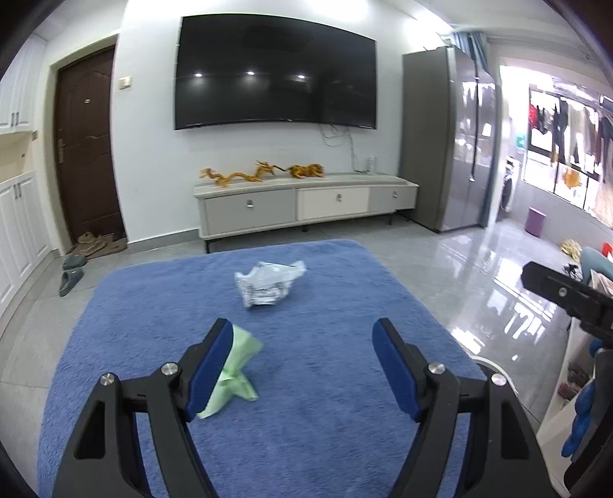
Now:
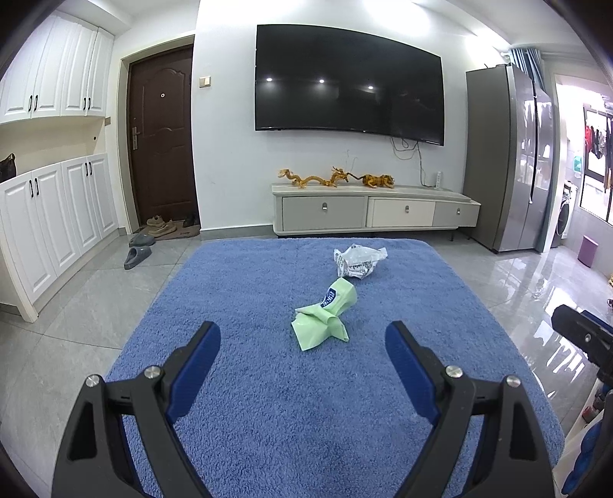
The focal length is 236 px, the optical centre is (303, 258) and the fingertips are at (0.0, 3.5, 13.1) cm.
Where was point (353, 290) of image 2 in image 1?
[251, 338]
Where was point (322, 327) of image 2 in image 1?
[219, 390]
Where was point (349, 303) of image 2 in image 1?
[250, 354]
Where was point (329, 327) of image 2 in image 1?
[228, 388]
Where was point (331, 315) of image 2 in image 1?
[226, 377]
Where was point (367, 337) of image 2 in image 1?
[280, 391]
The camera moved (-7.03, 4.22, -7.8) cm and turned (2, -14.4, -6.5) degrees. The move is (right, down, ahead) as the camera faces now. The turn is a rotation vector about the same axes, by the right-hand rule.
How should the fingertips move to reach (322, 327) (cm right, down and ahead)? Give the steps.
Same point in image 1: (219, 390)
Lens distortion: too large to triangulate
Depth: about 28.3 cm
Right of the camera: about 2.3 cm
Down from the camera: about 8.6 cm
From the fingertips = (right, down, depth) - fingertips = (2.3, 8.6, 28.3) - (0.0, 3.5, 13.1) = (2.3, 5.1, 15.2) cm
Is that point where the fingertips would close? no
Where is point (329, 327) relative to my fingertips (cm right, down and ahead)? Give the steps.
Same point in image 1: (228, 388)
Lens distortion: too large to triangulate
Depth: about 28.6 cm
Right of the camera: about 3.3 cm
Down from the camera: about 8.7 cm
From the fingertips = (right, down, depth) - fingertips = (3.3, 8.7, 28.6) - (0.0, 3.5, 13.1) = (3.3, 5.2, 15.5) cm
Is that point where the fingertips would close? no
